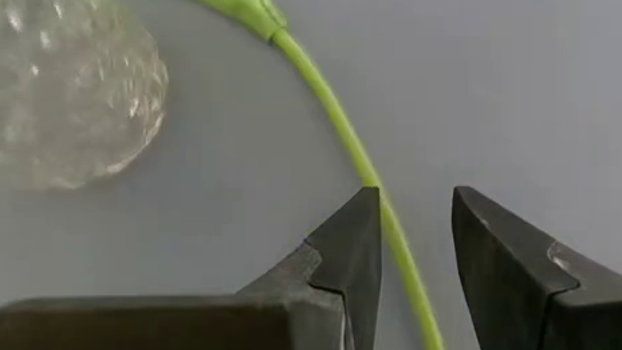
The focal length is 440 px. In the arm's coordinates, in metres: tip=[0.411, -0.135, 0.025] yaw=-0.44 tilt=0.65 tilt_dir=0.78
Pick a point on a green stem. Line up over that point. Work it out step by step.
Green stem: at (394, 234)
Where the gripper would land: (391, 214)
Gap right in the picture ≈ 0.000 m
Gap up in the picture ≈ -0.005 m
Picture right, in the arm's axes = (cos(yaw), sin(yaw)) = (cos(-0.44), sin(-0.44)) = (0.905, -0.426)
Picture up, in the arm's axes = (-sin(yaw), cos(yaw)) = (0.426, 0.905)
Move = gap right × picture right + gap up × picture up = 0.000 × (0.905, -0.426) + (-0.005) × (0.426, 0.905) = (-0.002, -0.005) m
New position = tip + move = (0.411, -0.135) + (-0.002, -0.005) = (0.409, -0.140) m
Length of the move = √((-0.002)² + (-0.005)²) = 0.005 m
Lined up already (within 0.02 m)? 0.005 < 0.02, so yes
